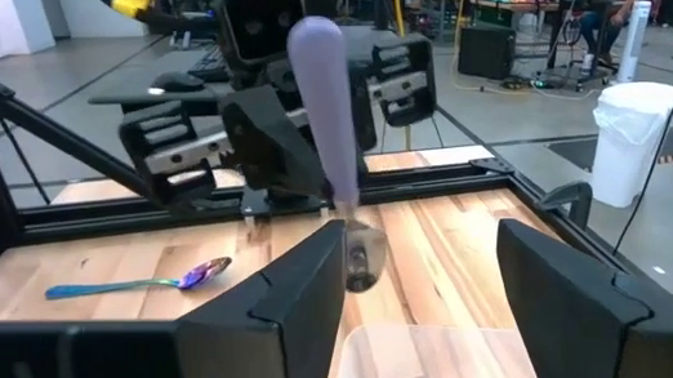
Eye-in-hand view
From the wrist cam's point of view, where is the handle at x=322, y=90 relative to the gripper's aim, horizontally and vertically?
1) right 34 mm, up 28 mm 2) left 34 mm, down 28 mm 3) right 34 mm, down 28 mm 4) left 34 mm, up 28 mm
4)
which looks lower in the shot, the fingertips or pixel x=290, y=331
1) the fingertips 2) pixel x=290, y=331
2)
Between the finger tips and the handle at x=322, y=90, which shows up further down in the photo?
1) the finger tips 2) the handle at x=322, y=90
1)
